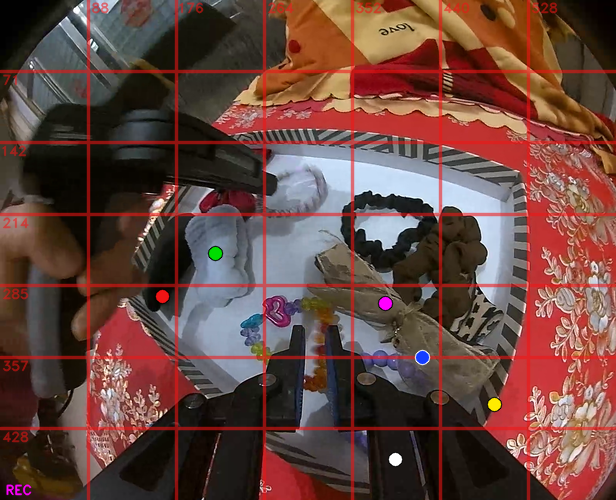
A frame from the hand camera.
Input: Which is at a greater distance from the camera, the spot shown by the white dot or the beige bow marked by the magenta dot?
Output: beige bow marked by the magenta dot
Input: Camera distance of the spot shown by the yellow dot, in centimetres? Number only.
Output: 7.2
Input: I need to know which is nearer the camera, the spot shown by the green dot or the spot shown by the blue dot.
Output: spot shown by the blue dot
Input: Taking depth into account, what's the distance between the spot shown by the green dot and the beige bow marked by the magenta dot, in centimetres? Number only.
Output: 12.4
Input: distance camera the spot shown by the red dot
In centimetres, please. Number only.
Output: 19.5
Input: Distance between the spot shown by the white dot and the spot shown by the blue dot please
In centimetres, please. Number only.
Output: 7.4
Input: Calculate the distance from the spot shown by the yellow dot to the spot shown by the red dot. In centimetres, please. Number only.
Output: 26.1
